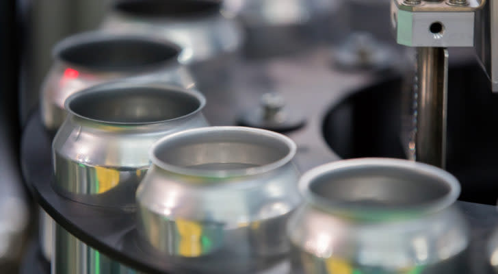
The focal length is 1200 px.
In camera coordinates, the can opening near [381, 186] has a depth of 43.7cm.
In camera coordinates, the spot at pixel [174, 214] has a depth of 42.9cm.
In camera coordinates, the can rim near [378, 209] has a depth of 39.9cm.
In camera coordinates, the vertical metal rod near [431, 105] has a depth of 50.7cm.
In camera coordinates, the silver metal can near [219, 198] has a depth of 42.6cm.
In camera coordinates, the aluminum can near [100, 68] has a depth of 57.0cm.
